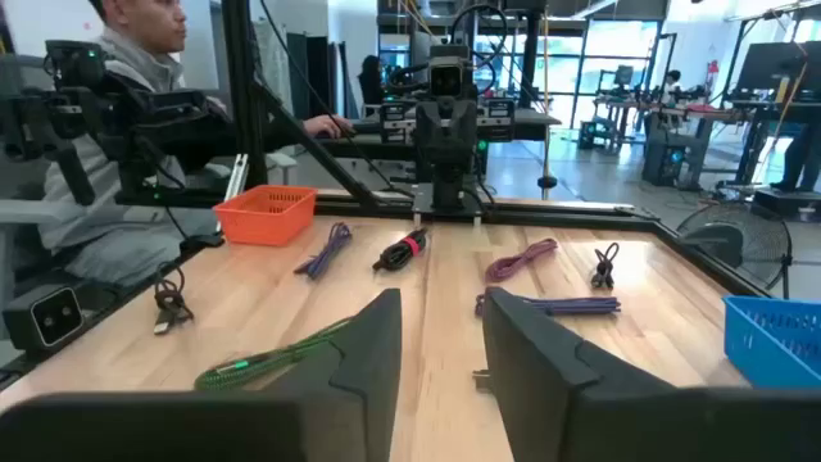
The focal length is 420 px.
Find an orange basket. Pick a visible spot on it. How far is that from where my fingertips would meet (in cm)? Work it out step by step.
Where the fingertips would meet: at (447, 304), depth ≈ 10.9 cm
Orange basket: at (266, 216), depth ≈ 60.7 cm
Ahead = object depth - fingertip depth = 60.7 - 10.9 = 49.8 cm
Right of the fingertips ≈ -21.7 cm
Down from the fingertips ≈ -4.3 cm
Straight-line distance = √(ahead² + right² + down²) = √(49.8² + (-21.7)² + (-4.3)²) = 54.5 cm
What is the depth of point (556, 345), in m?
0.073
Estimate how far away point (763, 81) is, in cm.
395.6
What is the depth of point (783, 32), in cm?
414.3
